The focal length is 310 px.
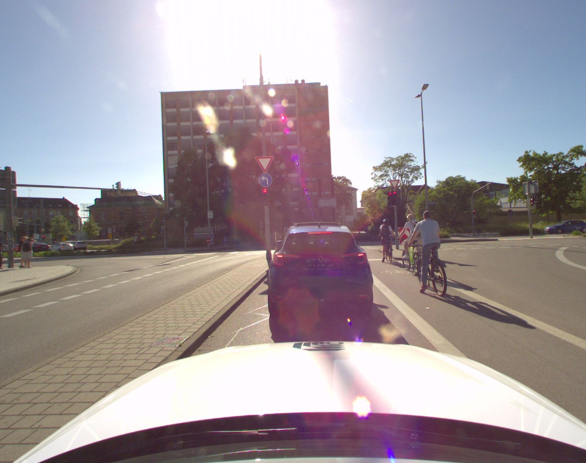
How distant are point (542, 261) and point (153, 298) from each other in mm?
12637

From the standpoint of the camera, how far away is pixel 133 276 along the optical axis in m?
11.7

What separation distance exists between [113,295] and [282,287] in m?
5.26

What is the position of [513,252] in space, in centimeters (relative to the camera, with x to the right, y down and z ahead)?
(1016, 95, 1364)

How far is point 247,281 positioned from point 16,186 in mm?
20994

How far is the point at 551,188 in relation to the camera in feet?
137

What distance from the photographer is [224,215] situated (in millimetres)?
52390

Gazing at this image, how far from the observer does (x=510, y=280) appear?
7.74 m

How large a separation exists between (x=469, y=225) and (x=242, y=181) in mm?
35788

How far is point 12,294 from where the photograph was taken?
32.2ft

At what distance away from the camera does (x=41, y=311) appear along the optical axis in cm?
693

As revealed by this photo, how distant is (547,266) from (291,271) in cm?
958

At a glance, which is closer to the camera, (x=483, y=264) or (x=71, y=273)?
(x=483, y=264)

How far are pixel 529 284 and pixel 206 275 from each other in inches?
363

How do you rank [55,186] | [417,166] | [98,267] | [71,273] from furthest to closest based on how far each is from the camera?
1. [417,166]
2. [55,186]
3. [98,267]
4. [71,273]

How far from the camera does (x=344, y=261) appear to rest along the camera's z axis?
4974mm

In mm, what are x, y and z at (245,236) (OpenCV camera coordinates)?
(-8618, 946, 58260)

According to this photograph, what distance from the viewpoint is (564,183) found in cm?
3915

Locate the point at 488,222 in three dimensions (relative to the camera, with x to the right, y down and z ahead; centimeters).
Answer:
(3103, -138, 4725)

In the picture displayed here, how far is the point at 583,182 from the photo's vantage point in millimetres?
38365

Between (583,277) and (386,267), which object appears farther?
(386,267)

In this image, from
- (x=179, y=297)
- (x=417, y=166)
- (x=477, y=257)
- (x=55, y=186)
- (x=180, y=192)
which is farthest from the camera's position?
(x=417, y=166)

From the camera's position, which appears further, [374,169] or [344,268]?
[374,169]
